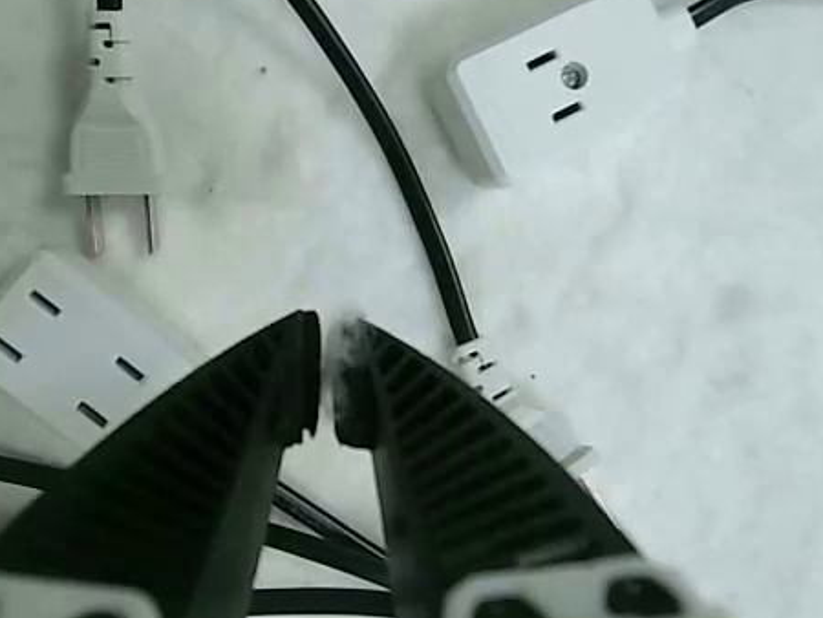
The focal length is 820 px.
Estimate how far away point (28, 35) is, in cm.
18.6
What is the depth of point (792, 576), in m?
0.19
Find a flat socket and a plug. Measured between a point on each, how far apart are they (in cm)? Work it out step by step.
Flat socket: at (75, 335), depth ~ 16.7 cm
Plug: at (116, 154), depth ~ 17.5 cm
Gap in the image plane ~ 3.8 cm
Depth gap = 17.5 - 16.7 = 0.8 cm
Distance = sqrt(gap in the image plane**2 + depth gap**2) = sqrt(3.8**2 + 0.8**2) = 3.9 cm
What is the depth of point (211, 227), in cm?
18.8
